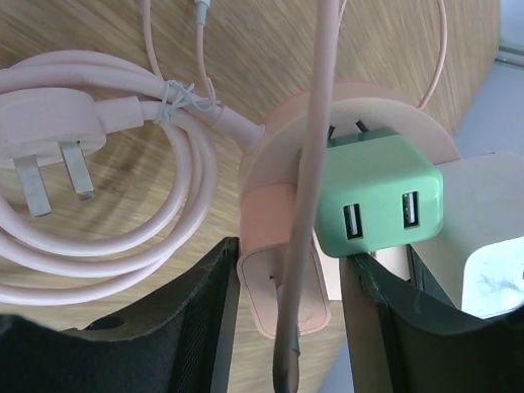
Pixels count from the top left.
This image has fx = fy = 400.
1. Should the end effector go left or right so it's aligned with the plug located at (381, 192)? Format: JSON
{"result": "right"}
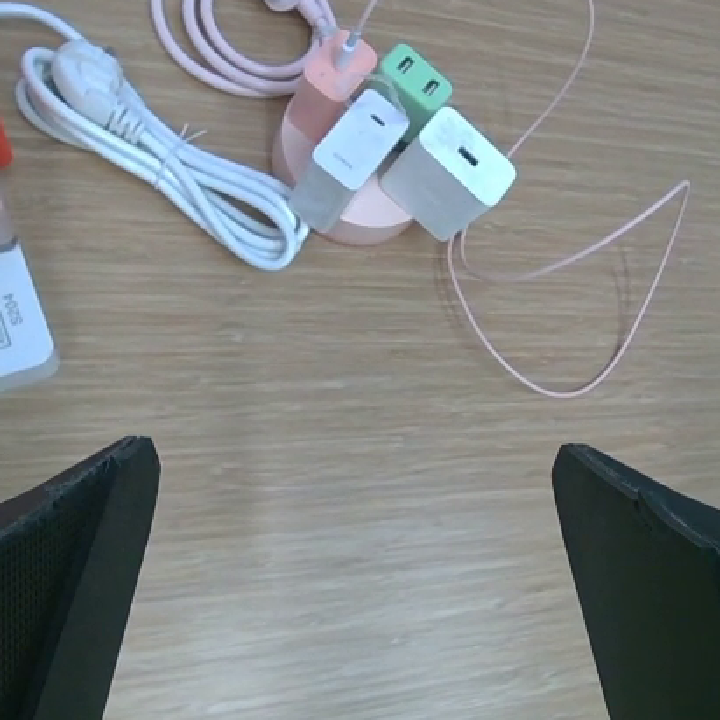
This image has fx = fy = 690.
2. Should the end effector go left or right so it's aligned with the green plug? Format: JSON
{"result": "right"}
